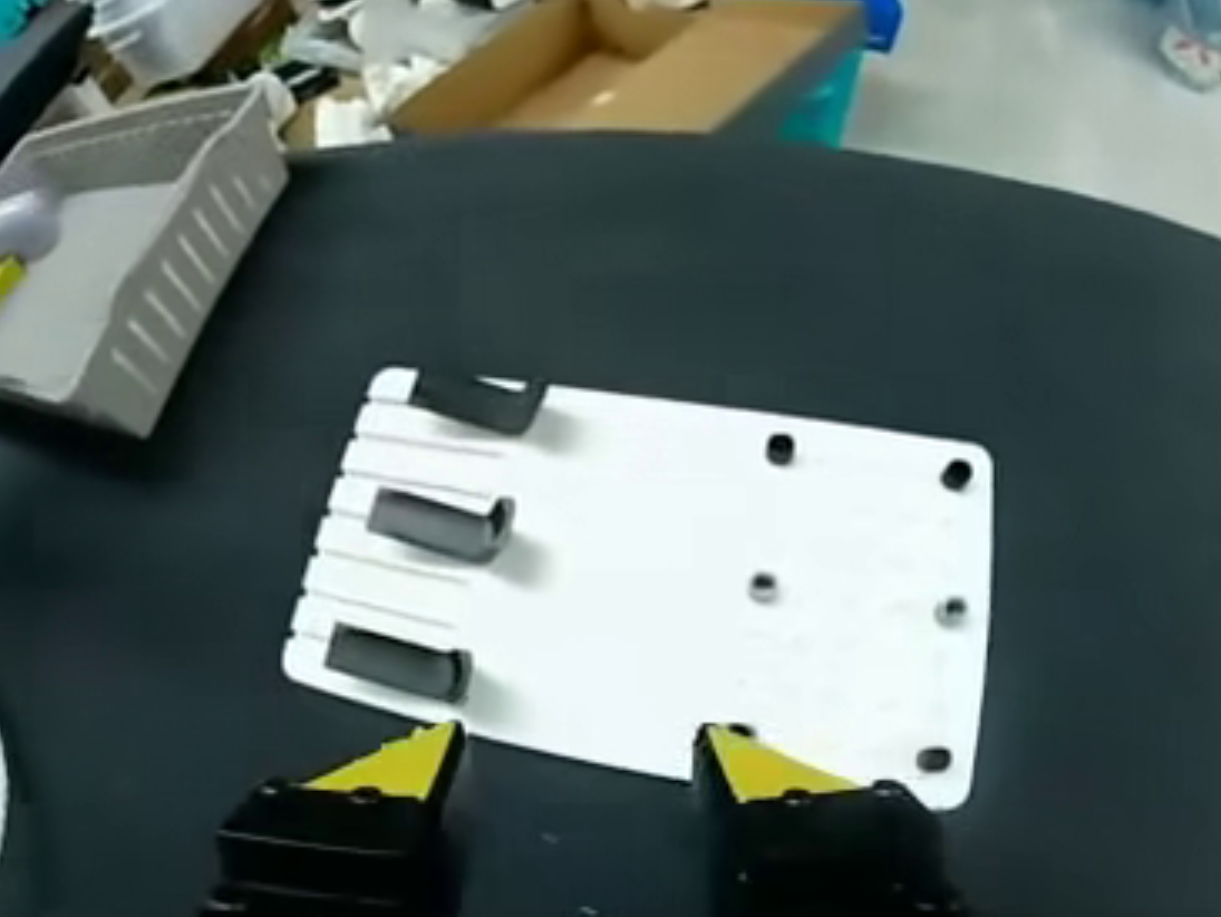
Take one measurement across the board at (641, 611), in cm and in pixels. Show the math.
Real size: about 16.0 cm
Endpoints: (621, 769), (669, 400)
Size in pixels = sqrt((669 - 621)^2 + (769 - 400)^2) = 372 px
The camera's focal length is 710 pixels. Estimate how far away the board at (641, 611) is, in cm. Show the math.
Distance from the camera = focal length * real size / size in pixels = 710 * 16.0 / 372 = 30.5 cm
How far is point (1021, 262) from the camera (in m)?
0.327
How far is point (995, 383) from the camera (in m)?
0.302
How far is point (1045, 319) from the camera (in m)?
0.311
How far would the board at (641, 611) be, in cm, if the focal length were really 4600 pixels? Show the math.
Distance from the camera = focal length * real size / size in pixels = 4600 * 16.0 / 372 = 197.8 cm
